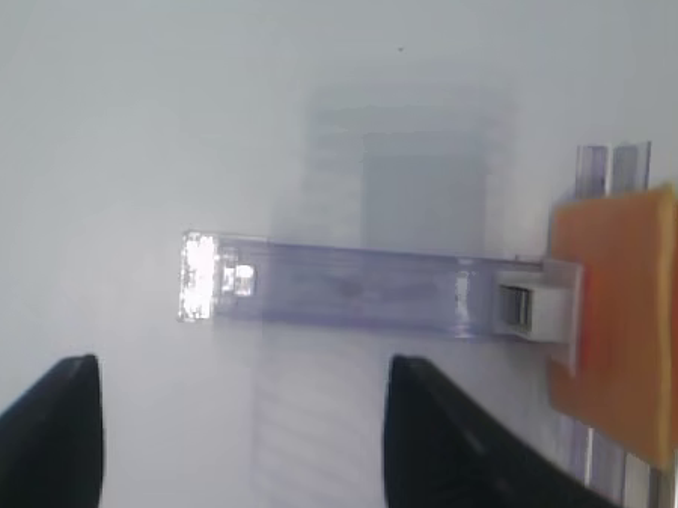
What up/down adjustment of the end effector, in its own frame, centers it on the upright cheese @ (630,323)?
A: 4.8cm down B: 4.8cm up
A: 4.8cm down
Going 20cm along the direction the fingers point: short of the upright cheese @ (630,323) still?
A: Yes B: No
B: No
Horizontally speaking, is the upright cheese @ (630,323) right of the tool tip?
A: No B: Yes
B: Yes
